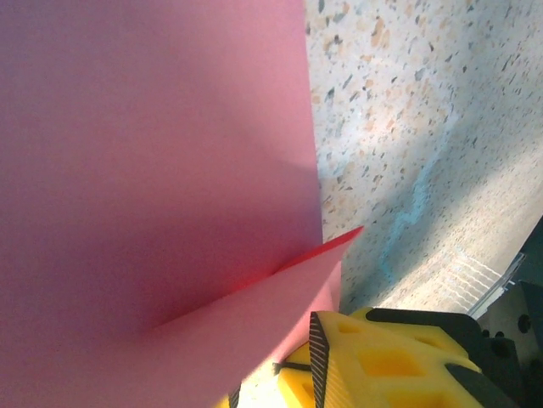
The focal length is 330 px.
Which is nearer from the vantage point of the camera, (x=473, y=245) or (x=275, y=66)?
(x=275, y=66)

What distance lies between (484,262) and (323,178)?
32.1 cm

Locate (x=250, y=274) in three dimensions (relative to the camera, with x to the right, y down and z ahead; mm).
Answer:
(-5, 18, 83)

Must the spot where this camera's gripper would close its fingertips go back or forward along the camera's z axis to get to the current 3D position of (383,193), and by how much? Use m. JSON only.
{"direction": "forward", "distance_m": 0.020}

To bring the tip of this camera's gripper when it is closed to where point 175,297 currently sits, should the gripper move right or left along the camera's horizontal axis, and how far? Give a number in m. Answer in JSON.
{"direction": "left", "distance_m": 0.021}

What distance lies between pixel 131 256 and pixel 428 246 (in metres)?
0.162

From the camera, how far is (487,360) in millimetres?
107

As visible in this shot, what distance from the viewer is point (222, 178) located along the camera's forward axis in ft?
0.207

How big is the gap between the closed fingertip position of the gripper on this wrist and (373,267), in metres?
0.064

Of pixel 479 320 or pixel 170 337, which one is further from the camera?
pixel 479 320

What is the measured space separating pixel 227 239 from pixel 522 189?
29.5cm

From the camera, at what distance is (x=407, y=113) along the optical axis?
0.097m

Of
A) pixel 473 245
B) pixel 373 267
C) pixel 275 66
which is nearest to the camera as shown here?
pixel 275 66

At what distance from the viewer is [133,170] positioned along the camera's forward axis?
2.00 inches

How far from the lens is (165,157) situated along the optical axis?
53mm

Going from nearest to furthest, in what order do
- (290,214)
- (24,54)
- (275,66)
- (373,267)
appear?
1. (24,54)
2. (275,66)
3. (290,214)
4. (373,267)

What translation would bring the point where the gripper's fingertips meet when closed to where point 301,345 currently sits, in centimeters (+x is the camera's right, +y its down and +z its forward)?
(1.1, 2.2, 3.7)

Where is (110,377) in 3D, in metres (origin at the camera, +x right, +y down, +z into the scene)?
(-0.028, 0.031, 0.057)

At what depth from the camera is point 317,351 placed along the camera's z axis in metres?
0.079

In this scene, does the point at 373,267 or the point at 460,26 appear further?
the point at 373,267

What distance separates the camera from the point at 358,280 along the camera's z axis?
0.136 m

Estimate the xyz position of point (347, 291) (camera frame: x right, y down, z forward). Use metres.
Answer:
(0.031, 0.036, 0.135)

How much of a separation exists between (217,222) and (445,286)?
250 mm

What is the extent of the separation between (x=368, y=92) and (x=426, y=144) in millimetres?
46

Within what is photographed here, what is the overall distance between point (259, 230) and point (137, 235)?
0.094ft

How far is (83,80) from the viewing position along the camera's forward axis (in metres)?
0.042

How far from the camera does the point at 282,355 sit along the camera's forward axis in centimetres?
12.4
